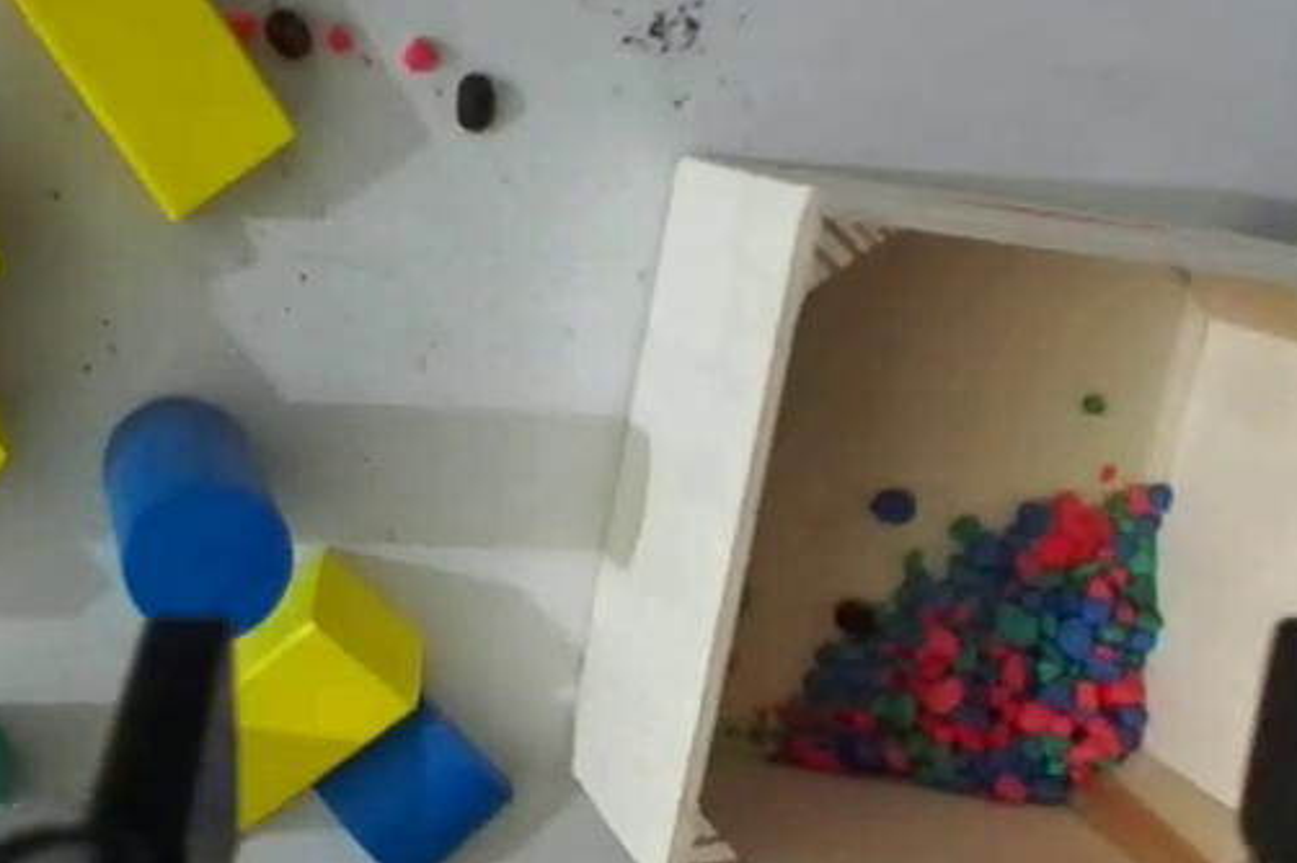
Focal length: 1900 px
[request] Stitching this image onto the right end of a panorama, would the yellow block near (127,24) sit nearer the stitch line than the far edge?
[reply] Yes
[request] If the yellow block near (127,24) were pushed a little toward the left edge of the frame, would it get farther from the centre?
[reply] Yes
[request] In a vertically flipped version of this photo, is the round blue block near (197,536) on the right or left?
[reply] Left
[request] In a top-to-bottom list of what's in the photo, would the round blue block near (197,536) be placed ahead of the yellow block near (127,24)?
[reply] No
